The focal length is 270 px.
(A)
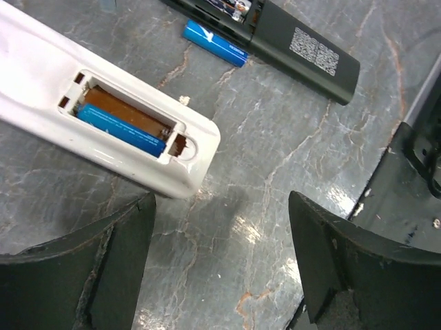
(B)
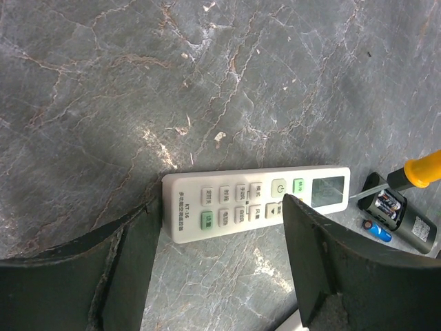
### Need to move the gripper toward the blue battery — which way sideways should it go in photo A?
left

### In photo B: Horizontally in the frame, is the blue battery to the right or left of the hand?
right

